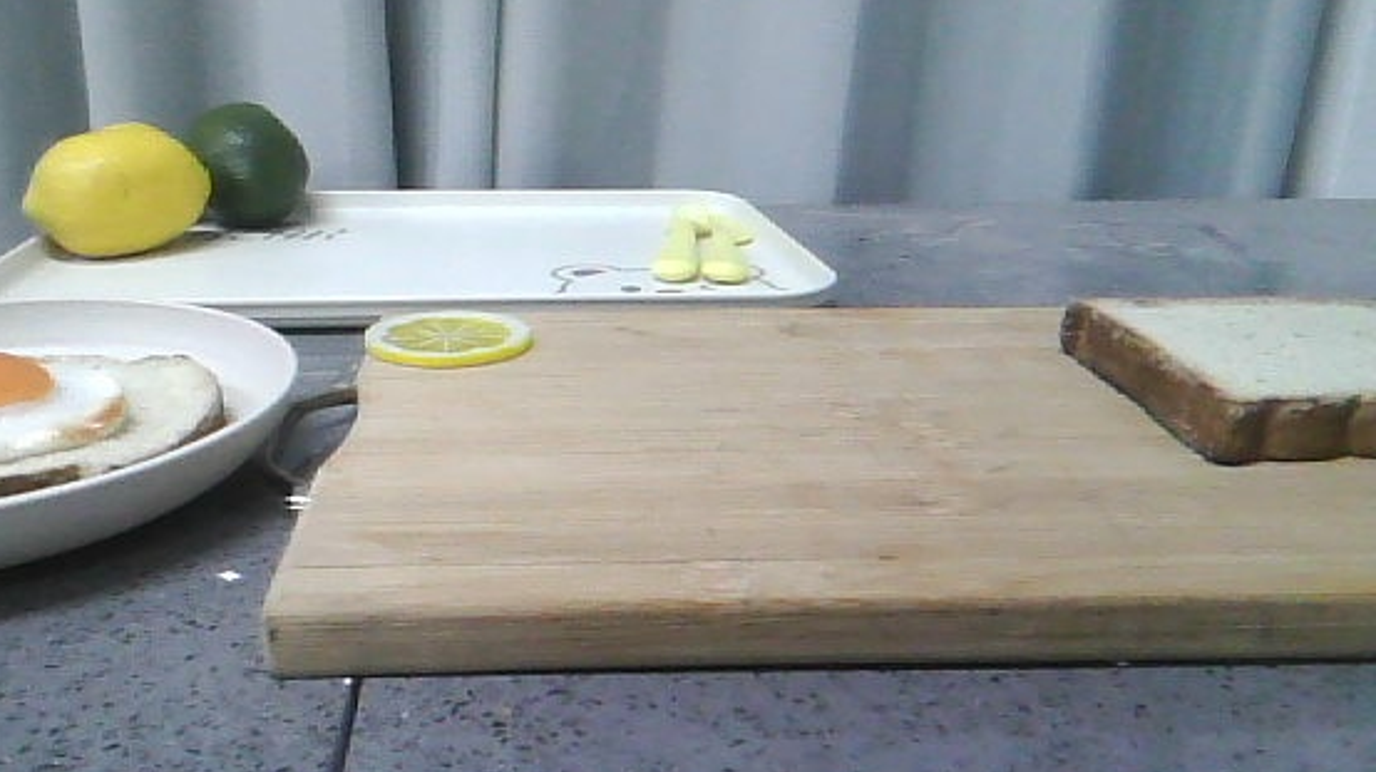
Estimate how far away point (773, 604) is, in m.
0.257
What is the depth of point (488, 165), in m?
0.783
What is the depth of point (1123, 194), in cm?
90.4
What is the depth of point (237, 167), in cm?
65.2
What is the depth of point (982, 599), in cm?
25.8
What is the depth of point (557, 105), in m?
0.781
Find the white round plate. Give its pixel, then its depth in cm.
(6, 529), 27.6 cm
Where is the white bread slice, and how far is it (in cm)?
(1238, 403), 32.1 cm
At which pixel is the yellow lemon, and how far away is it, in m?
(108, 189), 0.589 m
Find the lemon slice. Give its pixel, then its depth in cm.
(497, 338), 41.4 cm
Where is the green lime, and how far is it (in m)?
(262, 167), 0.657 m
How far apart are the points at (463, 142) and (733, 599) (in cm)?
58.4
